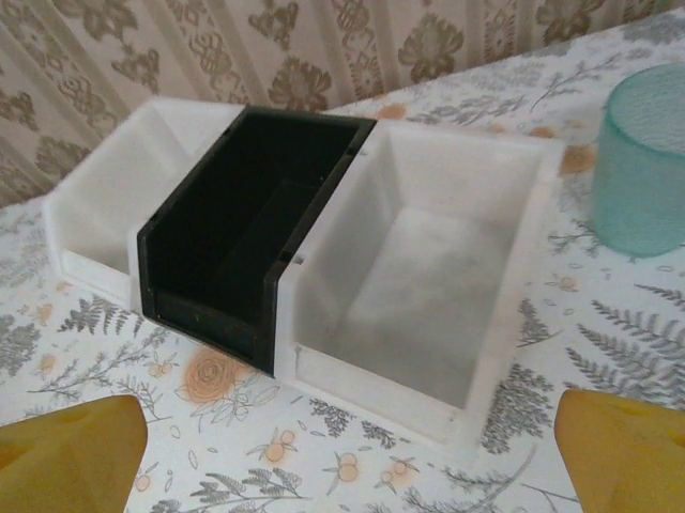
Does the white container at x=400, y=288 need to move down or up in the image so that it reaches the pale blue cup? -> Up
For the black container at x=217, y=246, the stationary target, which direction must the pale blue cup be moved horizontally in the image? -> Left
The black container at x=217, y=246 stays where it is. Does the white container at x=400, y=288 need to be moved left or right to reach it? -> Left
